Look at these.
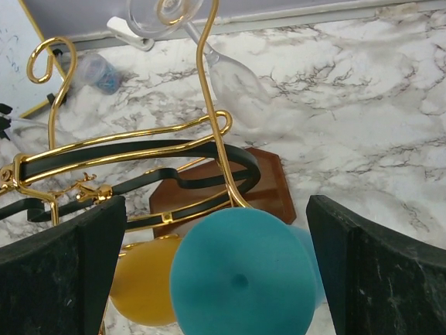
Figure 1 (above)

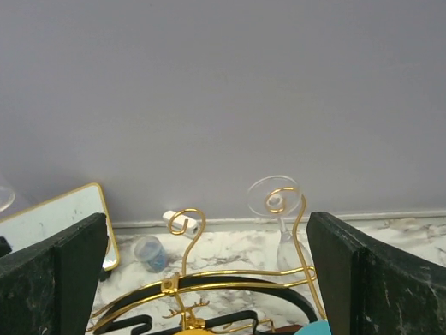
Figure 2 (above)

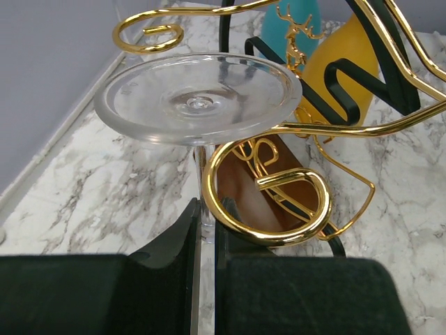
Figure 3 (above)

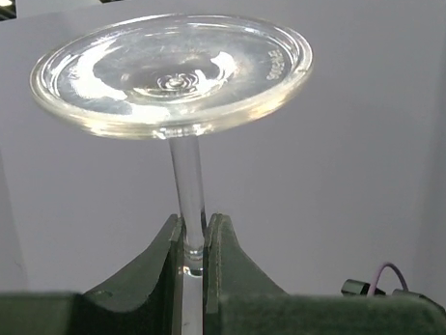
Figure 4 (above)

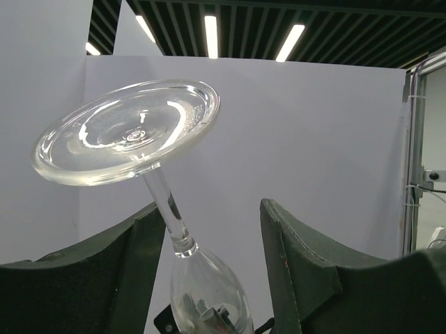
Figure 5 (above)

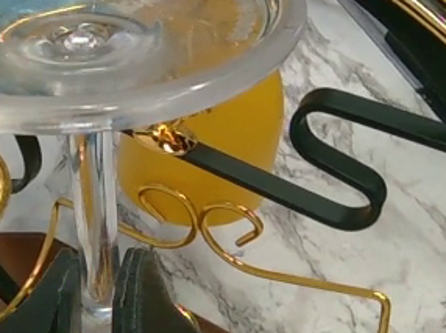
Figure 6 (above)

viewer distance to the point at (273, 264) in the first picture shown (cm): 14
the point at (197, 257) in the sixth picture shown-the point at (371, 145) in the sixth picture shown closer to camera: point at (197, 257) in the sixth picture shown
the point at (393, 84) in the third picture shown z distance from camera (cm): 14
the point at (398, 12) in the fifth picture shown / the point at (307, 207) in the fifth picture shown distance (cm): 241
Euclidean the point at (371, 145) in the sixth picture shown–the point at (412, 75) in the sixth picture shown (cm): 13
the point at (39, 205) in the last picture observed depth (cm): 44
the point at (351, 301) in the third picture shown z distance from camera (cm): 3
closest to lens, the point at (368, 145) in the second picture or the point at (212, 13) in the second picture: point at (212, 13) in the second picture
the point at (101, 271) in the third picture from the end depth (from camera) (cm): 88
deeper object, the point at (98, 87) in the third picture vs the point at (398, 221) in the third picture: point at (98, 87) in the third picture
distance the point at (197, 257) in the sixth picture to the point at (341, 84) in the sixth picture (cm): 27
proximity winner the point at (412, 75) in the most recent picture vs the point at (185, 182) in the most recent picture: point at (185, 182) in the most recent picture
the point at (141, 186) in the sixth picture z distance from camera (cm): 30
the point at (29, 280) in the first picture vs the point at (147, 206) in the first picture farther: point at (147, 206) in the first picture
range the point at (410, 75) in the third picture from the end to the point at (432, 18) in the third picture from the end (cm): 12
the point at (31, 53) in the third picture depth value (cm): 41
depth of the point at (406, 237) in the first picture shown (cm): 9
